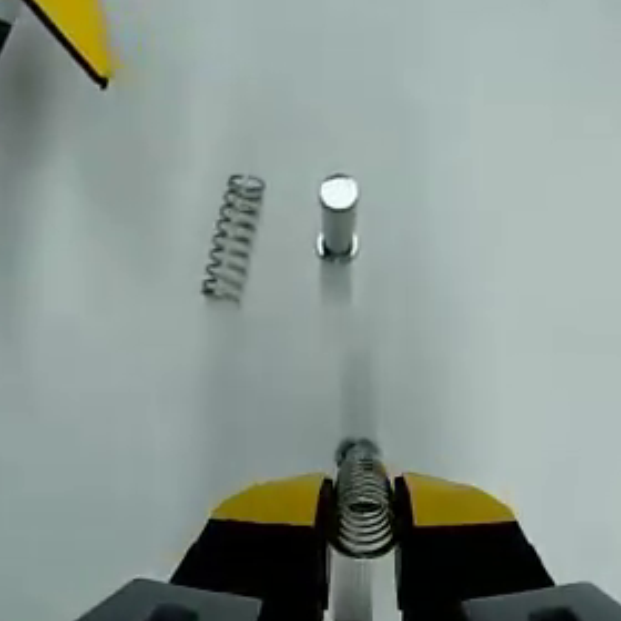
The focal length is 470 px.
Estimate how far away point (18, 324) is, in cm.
17.9
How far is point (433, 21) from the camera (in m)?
0.23
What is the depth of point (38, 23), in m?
0.22
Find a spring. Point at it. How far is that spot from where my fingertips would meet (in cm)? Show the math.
Where the fingertips would meet: pixel (359, 492), depth: about 12.5 cm
Spring: pixel (227, 269), depth: about 18.7 cm
Forward = object depth - fingertip depth = 18.7 - 12.5 = 6.2 cm
Right of the fingertips: about -5.2 cm
Down from the fingertips: about -6.5 cm
Straight-line distance = sqrt(forward^2 + right^2 + down^2) = sqrt(6.2^2 + (-5.2)^2 + (-6.5)^2) = 10.4 cm
